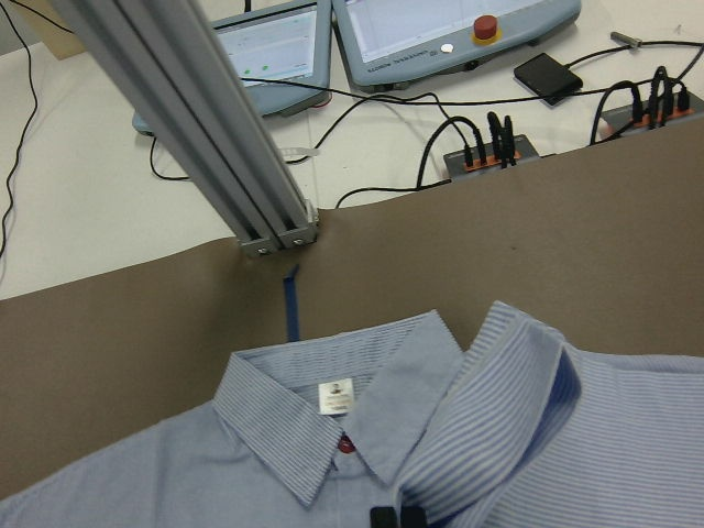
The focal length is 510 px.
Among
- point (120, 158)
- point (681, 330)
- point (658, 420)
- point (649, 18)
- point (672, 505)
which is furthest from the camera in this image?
point (120, 158)

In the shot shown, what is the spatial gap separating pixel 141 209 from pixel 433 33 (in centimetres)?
45.3

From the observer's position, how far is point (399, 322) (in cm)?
39.0

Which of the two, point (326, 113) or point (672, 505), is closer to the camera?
point (672, 505)

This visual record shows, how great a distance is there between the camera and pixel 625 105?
56.1cm

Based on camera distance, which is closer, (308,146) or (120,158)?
(308,146)

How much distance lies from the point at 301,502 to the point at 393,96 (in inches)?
20.10

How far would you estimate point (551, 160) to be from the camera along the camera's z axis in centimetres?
43.2

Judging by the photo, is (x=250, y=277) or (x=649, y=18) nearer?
(x=250, y=277)

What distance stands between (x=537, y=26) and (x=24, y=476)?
70.6 cm

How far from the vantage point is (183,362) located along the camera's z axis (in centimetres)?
41.9

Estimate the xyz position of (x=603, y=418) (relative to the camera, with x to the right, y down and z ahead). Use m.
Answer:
(0.159, 0.099, 0.322)

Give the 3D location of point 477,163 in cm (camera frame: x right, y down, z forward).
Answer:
(13.3, -10.6, 54.3)

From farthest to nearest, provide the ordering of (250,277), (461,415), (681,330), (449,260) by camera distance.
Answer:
(250,277) → (449,260) → (681,330) → (461,415)

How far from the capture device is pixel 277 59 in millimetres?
720

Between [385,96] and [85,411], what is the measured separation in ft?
1.64

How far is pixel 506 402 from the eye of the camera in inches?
7.30

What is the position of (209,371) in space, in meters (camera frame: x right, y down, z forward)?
(-0.116, 0.088, 0.409)

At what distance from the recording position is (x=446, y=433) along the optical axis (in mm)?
179

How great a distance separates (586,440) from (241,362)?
0.823ft

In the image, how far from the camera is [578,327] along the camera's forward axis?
35.6cm

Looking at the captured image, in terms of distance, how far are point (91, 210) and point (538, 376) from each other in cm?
68.3

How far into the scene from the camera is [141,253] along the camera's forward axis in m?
0.64
